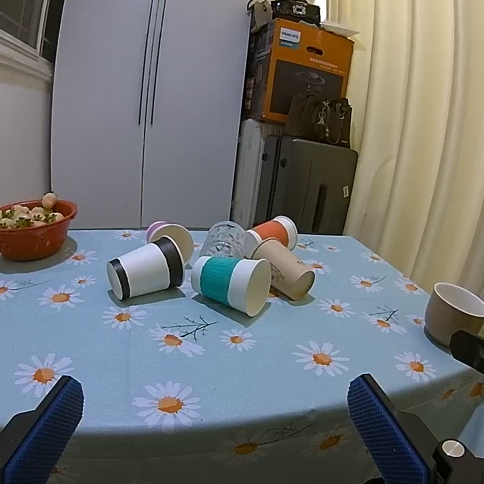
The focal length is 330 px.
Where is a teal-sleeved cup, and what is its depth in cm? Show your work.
Pixel: (232, 282)
Endpoints: (191, 284), (269, 288)
Size in the image = √((269 − 191)² + (288 − 284)²) = 78 px
True size ≈ 10.4 cm
Distance = focal length × true size ÷ size in the image = 330 × 10.4 ÷ 78 = 44.0 cm
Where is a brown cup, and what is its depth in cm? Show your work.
Pixel: (292, 277)
Endpoints: (257, 247), (308, 291)
Size in the image = √((308 − 257)² + (291 − 247)²) = 67 px
True size ≈ 10.1 cm
Distance = focal length × true size ÷ size in the image = 330 × 10.1 ÷ 67 = 49.7 cm
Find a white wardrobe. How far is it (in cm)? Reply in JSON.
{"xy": [155, 22], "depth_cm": 127.0}
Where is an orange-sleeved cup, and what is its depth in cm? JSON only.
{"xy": [280, 228], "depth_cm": 59.4}
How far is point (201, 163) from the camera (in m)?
1.699
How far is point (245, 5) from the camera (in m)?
1.297
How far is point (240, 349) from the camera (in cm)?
37.0
